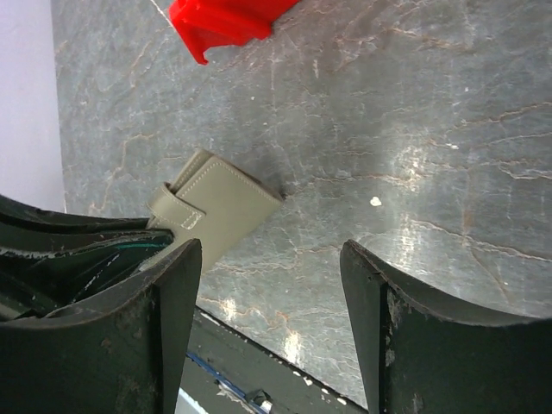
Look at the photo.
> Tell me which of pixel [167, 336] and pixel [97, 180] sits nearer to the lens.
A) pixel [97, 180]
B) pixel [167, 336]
B
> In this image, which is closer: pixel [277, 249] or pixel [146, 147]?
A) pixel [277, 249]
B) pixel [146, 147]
A
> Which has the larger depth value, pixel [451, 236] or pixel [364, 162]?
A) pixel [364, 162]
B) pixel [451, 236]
A
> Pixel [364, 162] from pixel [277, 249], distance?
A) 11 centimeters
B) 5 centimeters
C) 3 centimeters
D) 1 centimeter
A
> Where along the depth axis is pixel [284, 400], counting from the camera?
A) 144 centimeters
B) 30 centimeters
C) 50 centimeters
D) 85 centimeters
B
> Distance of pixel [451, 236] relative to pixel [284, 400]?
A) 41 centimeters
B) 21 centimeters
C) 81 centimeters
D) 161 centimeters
B
